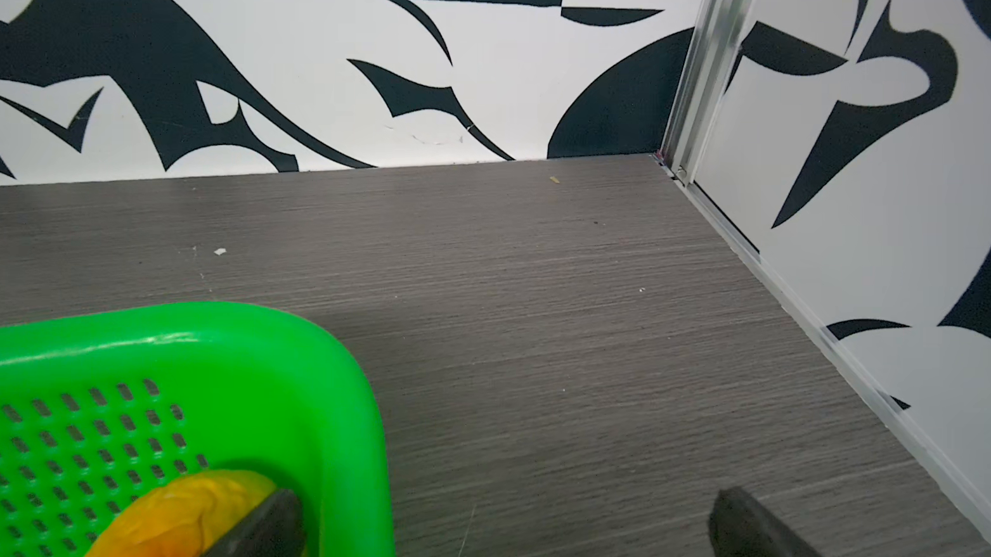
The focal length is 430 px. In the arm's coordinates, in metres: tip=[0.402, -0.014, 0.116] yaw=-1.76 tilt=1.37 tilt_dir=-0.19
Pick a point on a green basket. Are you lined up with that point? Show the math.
Green basket: pixel (78, 410)
Going straight down, the gripper lands: below the image
Error right in the image ≈ -0.146 m
Error up in the image ≈ 0.037 m
Image right, in the arm's axes = (cos(yaw), sin(yaw)) = (cos(-1.76), sin(-1.76)) = (-0.188, -0.982)
Image up, in the arm's axes = (-sin(yaw), cos(yaw)) = (0.982, -0.188)
Move = error right × image right + error up × image up = -0.146 × (-0.188, -0.982) + 0.037 × (0.982, -0.188) = (0.064, 0.136) m
New position = tip + move = (0.402, -0.014) + (0.064, 0.136) = (0.466, 0.122) m
Distance to move = √(0.064² + 0.136²) = 0.150 m
Lined up (within 0.02 m)? 0.150 ≥ 0.02, so no
